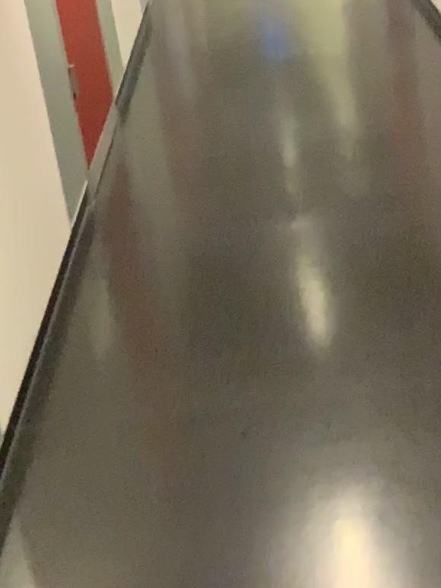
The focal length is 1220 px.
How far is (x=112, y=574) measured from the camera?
2340 mm

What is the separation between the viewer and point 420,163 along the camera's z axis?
4181 millimetres

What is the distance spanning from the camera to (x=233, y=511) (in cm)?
247

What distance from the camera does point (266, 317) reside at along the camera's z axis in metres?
3.26

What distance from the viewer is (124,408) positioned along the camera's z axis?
9.56ft

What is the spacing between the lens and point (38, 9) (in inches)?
145

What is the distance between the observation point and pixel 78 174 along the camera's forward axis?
4.33m

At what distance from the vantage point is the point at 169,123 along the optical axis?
4955 millimetres
